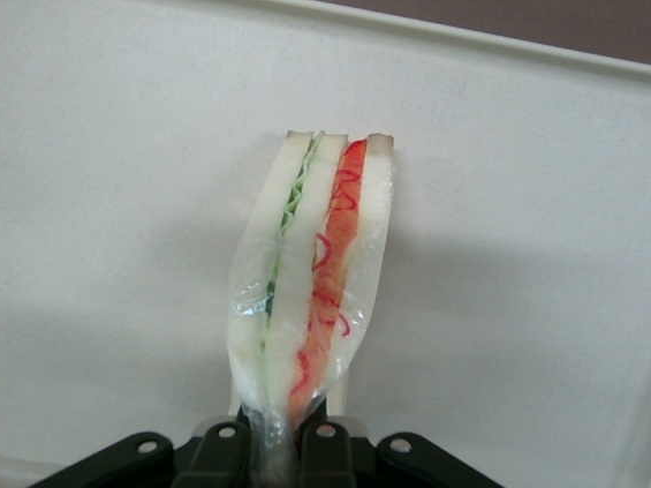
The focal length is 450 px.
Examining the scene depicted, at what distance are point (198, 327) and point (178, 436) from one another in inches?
2.55

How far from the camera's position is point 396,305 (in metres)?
0.224

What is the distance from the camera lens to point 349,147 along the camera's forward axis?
194 millimetres

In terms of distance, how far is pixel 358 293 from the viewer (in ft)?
0.508

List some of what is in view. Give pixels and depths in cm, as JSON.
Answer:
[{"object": "sandwich", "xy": [315, 282], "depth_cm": 15.6}, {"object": "tray", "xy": [100, 225], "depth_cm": 21.4}]

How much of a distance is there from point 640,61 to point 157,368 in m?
0.272

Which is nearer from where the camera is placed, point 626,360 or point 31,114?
point 31,114

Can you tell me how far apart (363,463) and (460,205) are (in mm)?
138

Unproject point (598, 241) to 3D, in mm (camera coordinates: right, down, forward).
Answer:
(133, -1, 218)

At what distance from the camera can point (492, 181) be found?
21.2 cm

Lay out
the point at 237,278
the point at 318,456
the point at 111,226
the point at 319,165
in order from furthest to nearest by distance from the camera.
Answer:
the point at 111,226 → the point at 319,165 → the point at 237,278 → the point at 318,456

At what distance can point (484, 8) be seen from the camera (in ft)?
0.646

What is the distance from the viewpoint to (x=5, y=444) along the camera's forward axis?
9.33 inches

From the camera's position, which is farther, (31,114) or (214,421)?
(31,114)

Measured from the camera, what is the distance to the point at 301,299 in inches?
6.01

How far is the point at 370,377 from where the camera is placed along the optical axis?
9.13 inches

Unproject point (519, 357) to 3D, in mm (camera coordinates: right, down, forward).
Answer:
(100, 59, 230)

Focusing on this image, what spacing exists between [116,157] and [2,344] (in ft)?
0.380
